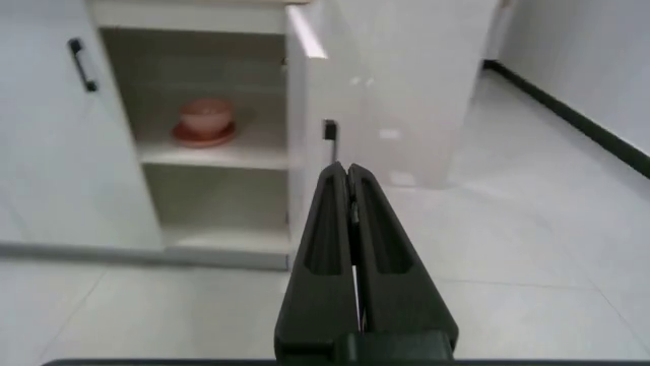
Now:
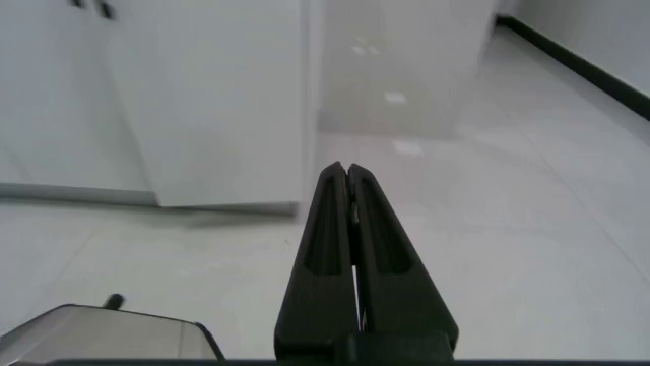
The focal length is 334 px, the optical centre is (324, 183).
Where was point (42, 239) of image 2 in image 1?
[40, 297]
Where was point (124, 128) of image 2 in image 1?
[126, 191]
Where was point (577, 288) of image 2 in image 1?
[572, 341]
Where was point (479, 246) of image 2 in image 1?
[474, 298]
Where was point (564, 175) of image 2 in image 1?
[554, 221]
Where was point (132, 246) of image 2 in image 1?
[130, 303]
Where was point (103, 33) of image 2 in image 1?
[110, 108]
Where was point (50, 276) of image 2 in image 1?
[46, 337]
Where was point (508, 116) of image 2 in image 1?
[497, 161]
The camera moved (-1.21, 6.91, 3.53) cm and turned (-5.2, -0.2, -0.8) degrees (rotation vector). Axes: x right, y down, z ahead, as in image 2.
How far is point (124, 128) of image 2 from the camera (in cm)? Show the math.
Match in image 1: (126, 191)
Lens distortion: small
Without the rotation = (126, 191) rotated by (5.2, 0.2, 0.8) degrees = (127, 158)
Parallax in y = 158 − 128 = 30 px
Pixels from centre = 158 − 183 = -25 px
Depth = (focal length × move down − pixels from centre × move ahead) / parallax = (334 × 6.91 − (-25) × 3.53) / 30 = (2307.94 − (-88.25)) / 30 = 2396.19 / 30 = 79.9 cm
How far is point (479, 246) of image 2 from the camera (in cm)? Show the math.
Match in image 1: (474, 298)
Lens distortion: small
Without the rotation = (474, 298) rotated by (5.2, 0.2, 0.8) degrees = (470, 267)
Parallax in y = 267 − 246 = 21 px
Pixels from centre = 267 − 183 = 84 px
Depth = (focal length × move down − pixels from centre × move ahead) / parallax = (334 × 6.91 − 84 × 3.53) / 21 = (2307.94 − 296.52) / 21 = 2011.42 / 21 = 95.8 cm
